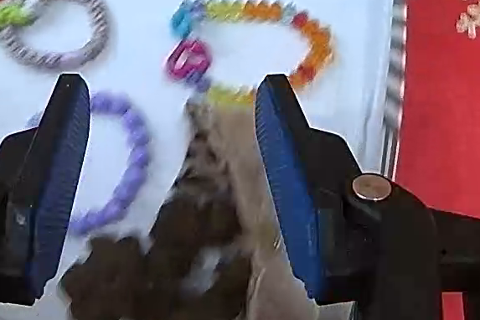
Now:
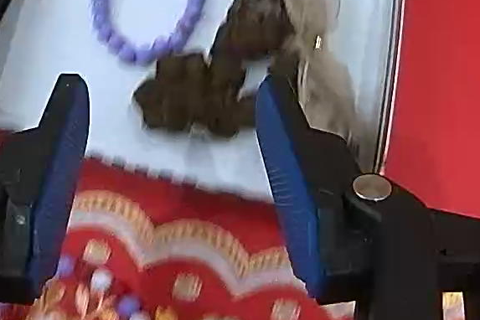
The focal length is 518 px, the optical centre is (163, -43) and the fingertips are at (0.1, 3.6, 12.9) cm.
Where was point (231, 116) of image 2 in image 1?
[170, 315]
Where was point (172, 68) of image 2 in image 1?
[105, 252]
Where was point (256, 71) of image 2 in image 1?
[205, 263]
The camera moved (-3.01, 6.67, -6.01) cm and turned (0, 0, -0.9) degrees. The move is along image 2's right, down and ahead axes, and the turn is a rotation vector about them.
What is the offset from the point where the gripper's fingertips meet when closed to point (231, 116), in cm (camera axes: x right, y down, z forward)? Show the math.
Same point in image 1: (170, 315)
Lens distortion: too large to triangulate
Estimated depth ≈ 22.2 cm
Right of the camera ≈ 3.0 cm
Down from the camera ≈ 7.1 cm
From the fingertips = (right, down, depth) - fingertips = (3.0, 7.1, 22.2) - (0.1, 3.6, 12.9) = (2.9, 3.5, 9.3) cm
Between the fingers? no
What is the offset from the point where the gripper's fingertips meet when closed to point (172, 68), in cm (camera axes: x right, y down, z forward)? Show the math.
Same point in image 1: (105, 252)
Lens distortion: too large to triangulate
Estimated depth ≈ 23.9 cm
Right of the camera = (x - centre x) * depth / focal length = (172 - 163) * 23.9 / 518 = 0.4 cm
Down from the camera = (y - centre y) * depth / focal length = (68 - (-43)) * 23.9 / 518 = 5.1 cm
From the fingertips = (right, down, depth) - fingertips = (0.4, 5.1, 23.9) - (0.1, 3.6, 12.9) = (0.3, 1.5, 11.0) cm
Between the fingers? no
